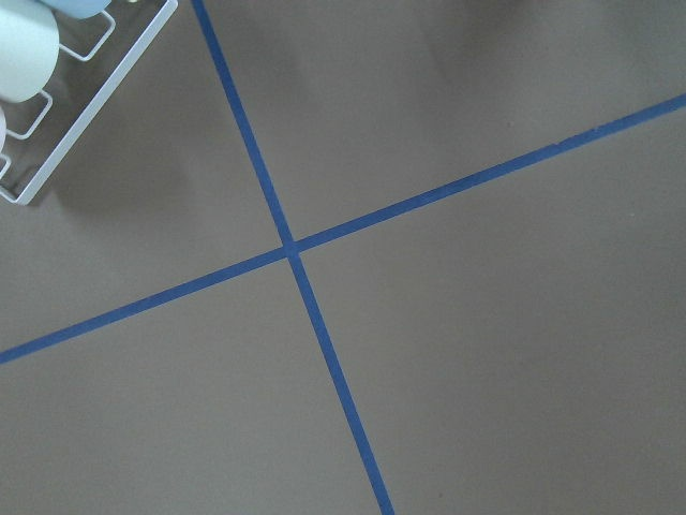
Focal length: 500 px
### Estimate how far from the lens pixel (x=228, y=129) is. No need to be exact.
415 mm

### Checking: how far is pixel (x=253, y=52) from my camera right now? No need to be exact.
414 mm

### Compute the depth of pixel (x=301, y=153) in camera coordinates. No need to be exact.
410 mm

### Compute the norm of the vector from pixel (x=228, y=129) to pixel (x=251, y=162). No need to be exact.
34 mm

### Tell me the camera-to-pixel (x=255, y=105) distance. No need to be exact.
413 mm

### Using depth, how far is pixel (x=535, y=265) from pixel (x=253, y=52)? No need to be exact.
289 mm

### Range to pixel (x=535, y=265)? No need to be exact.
395 mm

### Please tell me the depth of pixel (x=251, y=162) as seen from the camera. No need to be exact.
413 mm

